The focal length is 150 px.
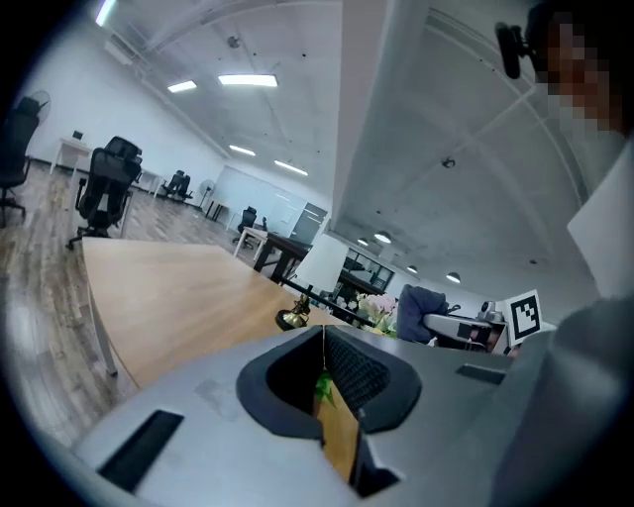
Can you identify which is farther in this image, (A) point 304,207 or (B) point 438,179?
(A) point 304,207

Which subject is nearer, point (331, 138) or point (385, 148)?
point (385, 148)

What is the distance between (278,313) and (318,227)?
195.72 inches

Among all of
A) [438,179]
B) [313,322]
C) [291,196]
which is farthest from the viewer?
[291,196]

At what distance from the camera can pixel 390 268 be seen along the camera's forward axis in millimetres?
6447

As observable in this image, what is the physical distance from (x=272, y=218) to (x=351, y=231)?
3.370 meters

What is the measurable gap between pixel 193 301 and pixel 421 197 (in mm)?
4395

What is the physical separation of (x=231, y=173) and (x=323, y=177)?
3711mm

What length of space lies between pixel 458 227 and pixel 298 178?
5626mm

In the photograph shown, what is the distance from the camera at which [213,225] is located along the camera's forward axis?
4283 millimetres

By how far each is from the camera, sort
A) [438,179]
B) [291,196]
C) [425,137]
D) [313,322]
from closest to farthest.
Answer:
[313,322]
[425,137]
[438,179]
[291,196]

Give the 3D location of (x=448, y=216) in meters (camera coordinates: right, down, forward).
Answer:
(3.338, -0.942, 3.142)

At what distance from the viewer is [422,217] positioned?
12.770 ft

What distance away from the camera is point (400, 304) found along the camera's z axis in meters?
0.208

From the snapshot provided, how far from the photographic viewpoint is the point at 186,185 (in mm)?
3945

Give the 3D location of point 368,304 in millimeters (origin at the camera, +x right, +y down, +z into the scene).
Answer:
(182, 198, 535)

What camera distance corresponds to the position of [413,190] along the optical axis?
3.200 m

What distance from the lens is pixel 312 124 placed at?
2.903 m

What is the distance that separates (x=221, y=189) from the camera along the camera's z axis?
199.97 inches

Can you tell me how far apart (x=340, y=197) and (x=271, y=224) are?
10.329 ft

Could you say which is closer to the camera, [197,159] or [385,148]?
[385,148]

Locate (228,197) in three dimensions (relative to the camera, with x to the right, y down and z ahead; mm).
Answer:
(-3549, -2131, 5077)

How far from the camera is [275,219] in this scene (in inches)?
205.54
